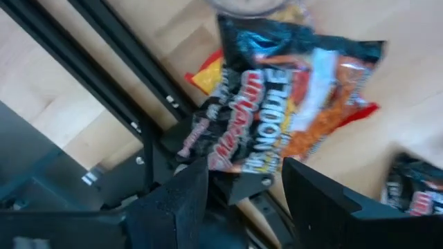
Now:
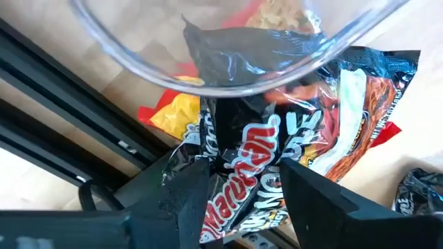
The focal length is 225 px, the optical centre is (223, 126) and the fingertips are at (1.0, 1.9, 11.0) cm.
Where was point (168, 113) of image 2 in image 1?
[205, 76]
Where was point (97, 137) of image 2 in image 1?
[154, 91]
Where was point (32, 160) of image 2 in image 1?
[105, 104]
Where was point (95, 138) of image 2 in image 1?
[152, 92]
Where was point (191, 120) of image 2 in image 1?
[217, 79]
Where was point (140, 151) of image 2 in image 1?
[181, 106]
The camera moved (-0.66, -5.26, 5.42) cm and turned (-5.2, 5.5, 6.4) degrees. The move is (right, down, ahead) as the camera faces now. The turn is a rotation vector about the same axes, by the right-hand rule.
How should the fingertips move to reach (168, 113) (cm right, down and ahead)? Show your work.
In image 1: (205, 76)
Lens distortion: small
Without the rotation = (205, 76) rotated by (5.2, -5.5, -6.4) degrees = (175, 57)
Parallax in y = 57 - 113 = -56 px
Pixels from centre = 57 - 126 = -69 px
Depth = (focal length * move down - pixels from centre * move ahead) / parallax = (225 * (-5.26) - (-69) * 5.42) / (-56) = (-1183.5 - (-373.98)) / (-56) = -809.52 / (-56) = 14.5 cm
Right of the camera = (x - centre x) * depth / focal length = (168 - 223) * 14.5 / 225 = -3.5 cm
Down from the camera = (y - centre y) * depth / focal length = (113 - 126) * 14.5 / 225 = -0.8 cm
From the fingertips = (right, down, depth) - fingertips = (-3.5, -0.8, 14.5) - (1.0, 1.9, 11.0) = (-4.5, -2.7, 3.5) cm
Between the fingers? no
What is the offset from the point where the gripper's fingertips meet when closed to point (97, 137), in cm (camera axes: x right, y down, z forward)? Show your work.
In image 1: (154, 91)
Lens distortion: small
Without the rotation = (154, 91) rotated by (5.2, -5.5, -6.4) degrees = (123, 78)
Parallax in y = 78 - 137 = -59 px
Pixels from centre = 78 - 126 = -48 px
Depth = (focal length * move down - pixels from centre * move ahead) / parallax = (225 * (-5.26) - (-48) * 5.42) / (-59) = (-1183.5 - (-260.16)) / (-59) = -923.34 / (-59) = 15.6 cm
Right of the camera = (x - centre x) * depth / focal length = (97 - 223) * 15.6 / 225 = -8.7 cm
Down from the camera = (y - centre y) * depth / focal length = (137 - 126) * 15.6 / 225 = 0.8 cm
From the fingertips = (right, down, depth) - fingertips = (-8.7, 0.8, 15.6) - (1.0, 1.9, 11.0) = (-9.7, -1.1, 4.6) cm
Between the fingers? no
